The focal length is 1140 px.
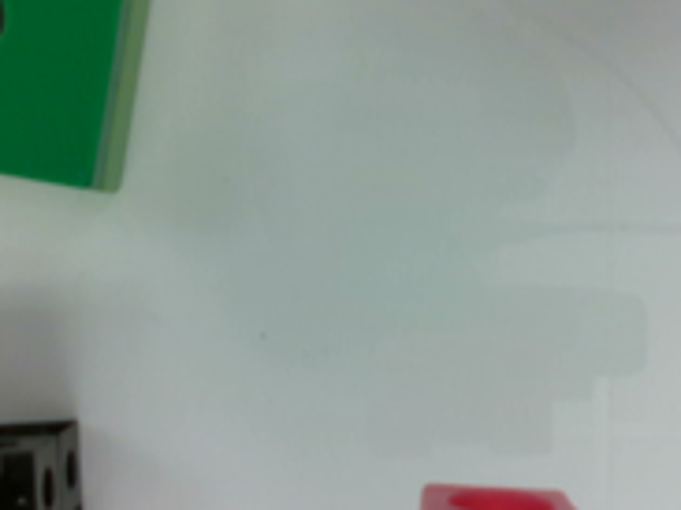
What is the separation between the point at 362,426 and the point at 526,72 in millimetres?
87

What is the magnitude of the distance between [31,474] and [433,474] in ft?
0.282

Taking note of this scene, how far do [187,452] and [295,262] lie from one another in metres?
0.048

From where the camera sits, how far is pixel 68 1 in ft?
0.739

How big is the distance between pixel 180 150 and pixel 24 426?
68 millimetres

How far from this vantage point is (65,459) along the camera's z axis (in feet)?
0.797

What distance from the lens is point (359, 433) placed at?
254 mm

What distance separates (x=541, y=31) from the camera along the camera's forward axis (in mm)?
253

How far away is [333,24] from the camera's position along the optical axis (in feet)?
0.829

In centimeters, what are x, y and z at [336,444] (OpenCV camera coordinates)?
(-0.1, 4.2, 25.4)

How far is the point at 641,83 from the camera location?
0.829 feet

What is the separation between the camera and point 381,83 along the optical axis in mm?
253

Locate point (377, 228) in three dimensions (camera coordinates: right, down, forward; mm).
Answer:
(8, -6, 253)

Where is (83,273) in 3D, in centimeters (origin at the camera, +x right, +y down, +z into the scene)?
(-5.6, 0.4, 25.4)

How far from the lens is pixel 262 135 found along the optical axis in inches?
9.96

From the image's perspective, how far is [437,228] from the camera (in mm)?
253

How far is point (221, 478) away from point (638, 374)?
9.6cm

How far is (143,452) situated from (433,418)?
64 millimetres
